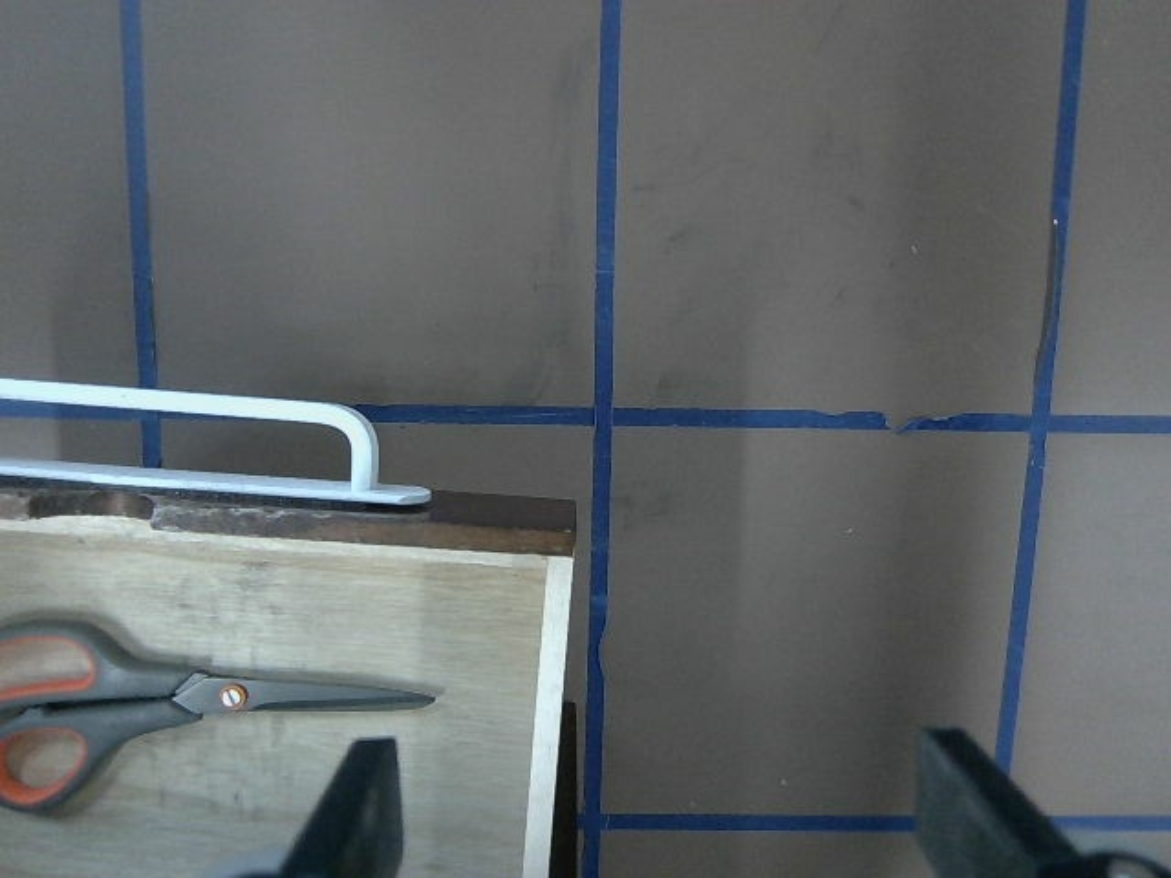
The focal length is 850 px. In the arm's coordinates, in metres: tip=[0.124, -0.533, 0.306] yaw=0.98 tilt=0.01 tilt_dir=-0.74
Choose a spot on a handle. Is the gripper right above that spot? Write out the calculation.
Handle: pixel (363, 489)
Where the gripper would land: (613, 489)
Gap right in the image: about -0.093 m
Gap up in the image: about 0.028 m
Image right, in the arm's axes = (cos(yaw), sin(yaw)) = (cos(0.98), sin(0.98)) = (0.557, 0.830)
Image up, in the arm's axes = (-sin(yaw), cos(yaw)) = (-0.830, 0.557)
Move = gap right * image right + gap up * image up = -0.093 * (0.557, 0.830) + 0.028 * (-0.830, 0.557) = (-0.075, -0.062) m
Target = tip + move = (0.124, -0.533) + (-0.075, -0.062) = (0.049, -0.595) m
Length of the move = sqrt((-0.075)^2 + (-0.062)^2) = 0.097 m
Lined up (within 0.02 m)? 0.097 >= 0.02, so no
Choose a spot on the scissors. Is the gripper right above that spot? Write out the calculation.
Scissors: pixel (83, 695)
Where the gripper would land: (613, 489)
Gap right in the image: about -0.217 m
Gap up in the image: about -0.060 m
Image right, in the arm's axes = (cos(yaw), sin(yaw)) = (cos(0.98), sin(0.98)) = (0.557, 0.830)
Image up, in the arm's axes = (-sin(yaw), cos(yaw)) = (-0.830, 0.557)
Move = gap right * image right + gap up * image up = -0.217 * (0.557, 0.830) + (-0.060) * (-0.830, 0.557) = (-0.071, -0.214) m
Target = tip + move = (0.124, -0.533) + (-0.071, -0.214) = (0.053, -0.747) m
Length of the move = sqrt((-0.071)^2 + (-0.214)^2) = 0.225 m
Lined up (within 0.02 m)? 0.225 >= 0.02, so no
